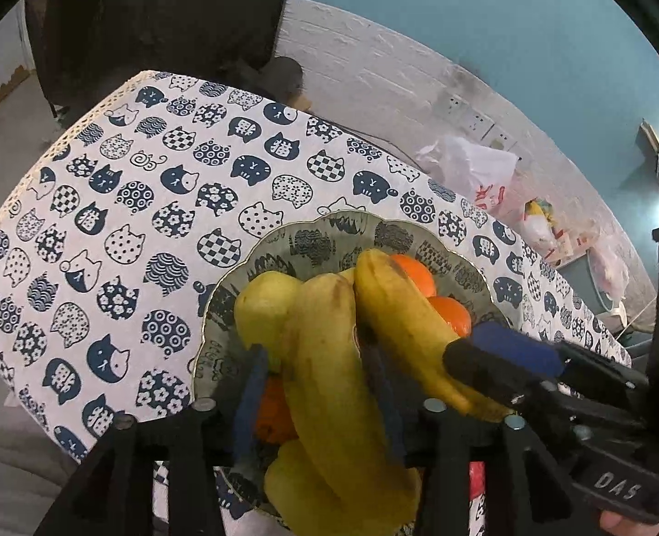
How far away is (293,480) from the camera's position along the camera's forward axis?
105 mm

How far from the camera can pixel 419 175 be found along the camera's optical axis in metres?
0.303

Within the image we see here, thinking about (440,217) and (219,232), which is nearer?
(219,232)

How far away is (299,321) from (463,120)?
797 millimetres

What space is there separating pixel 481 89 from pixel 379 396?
31.67 inches

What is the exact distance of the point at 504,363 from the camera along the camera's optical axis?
93 millimetres

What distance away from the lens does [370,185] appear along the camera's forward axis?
290mm

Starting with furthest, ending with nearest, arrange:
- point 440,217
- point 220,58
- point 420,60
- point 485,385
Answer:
point 420,60, point 220,58, point 440,217, point 485,385

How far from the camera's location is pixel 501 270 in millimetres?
284

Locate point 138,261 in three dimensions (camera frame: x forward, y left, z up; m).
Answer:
(0.203, 0.164, 0.007)

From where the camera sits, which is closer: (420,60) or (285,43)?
(420,60)

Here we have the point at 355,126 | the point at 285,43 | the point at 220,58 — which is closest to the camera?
the point at 220,58

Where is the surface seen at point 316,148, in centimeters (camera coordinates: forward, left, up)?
(29.0, 1.3, 13.1)

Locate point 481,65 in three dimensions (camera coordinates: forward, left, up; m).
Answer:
(0.505, -0.395, 0.523)

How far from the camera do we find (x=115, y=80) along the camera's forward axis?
0.326 metres

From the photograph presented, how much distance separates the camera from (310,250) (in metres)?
0.253

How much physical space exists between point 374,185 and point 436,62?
575mm

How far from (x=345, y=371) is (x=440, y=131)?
822 mm

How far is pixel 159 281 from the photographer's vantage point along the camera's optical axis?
20.4 centimetres

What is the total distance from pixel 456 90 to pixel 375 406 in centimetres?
80.1

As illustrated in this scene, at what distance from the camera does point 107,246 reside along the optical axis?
19.6 cm

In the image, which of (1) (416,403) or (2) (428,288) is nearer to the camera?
(1) (416,403)

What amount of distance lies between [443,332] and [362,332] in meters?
0.041
